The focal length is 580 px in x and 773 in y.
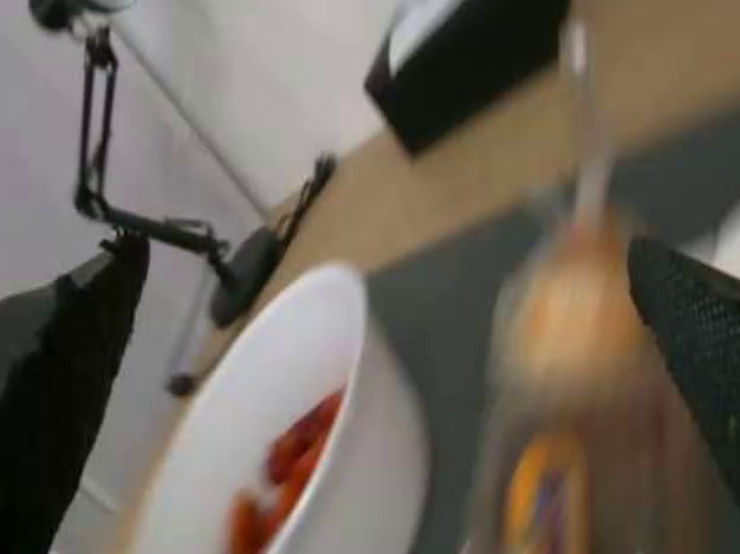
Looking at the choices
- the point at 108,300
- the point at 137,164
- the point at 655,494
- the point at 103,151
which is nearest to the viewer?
the point at 108,300

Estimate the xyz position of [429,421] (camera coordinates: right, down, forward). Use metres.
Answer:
(0.042, 0.076, 0.415)

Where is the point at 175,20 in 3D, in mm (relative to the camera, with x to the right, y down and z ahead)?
(-333, -330, 963)

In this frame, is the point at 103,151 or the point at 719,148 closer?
the point at 719,148

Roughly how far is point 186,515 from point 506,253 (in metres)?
0.294

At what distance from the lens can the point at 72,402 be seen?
0.317 feet

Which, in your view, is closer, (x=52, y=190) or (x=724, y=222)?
(x=724, y=222)

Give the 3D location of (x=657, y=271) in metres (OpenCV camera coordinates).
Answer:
(0.056, -0.001, 0.116)

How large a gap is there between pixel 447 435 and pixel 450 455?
14 mm

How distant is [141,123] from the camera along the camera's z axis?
3.466ft

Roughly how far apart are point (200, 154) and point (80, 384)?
1.057 m

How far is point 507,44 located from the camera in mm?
601

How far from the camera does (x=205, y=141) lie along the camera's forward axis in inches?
43.44

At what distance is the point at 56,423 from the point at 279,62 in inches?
35.33

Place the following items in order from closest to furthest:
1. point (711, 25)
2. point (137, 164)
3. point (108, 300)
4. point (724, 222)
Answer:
1. point (108, 300)
2. point (724, 222)
3. point (711, 25)
4. point (137, 164)

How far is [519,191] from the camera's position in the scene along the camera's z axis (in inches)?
19.13

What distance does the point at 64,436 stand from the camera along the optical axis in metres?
0.094

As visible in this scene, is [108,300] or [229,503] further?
[229,503]

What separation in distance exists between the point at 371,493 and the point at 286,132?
0.765 m

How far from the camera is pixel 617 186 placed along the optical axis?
15.61 inches

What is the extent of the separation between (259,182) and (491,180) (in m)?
0.694

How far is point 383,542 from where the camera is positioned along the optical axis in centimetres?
33.9

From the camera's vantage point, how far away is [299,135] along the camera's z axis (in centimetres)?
101.7
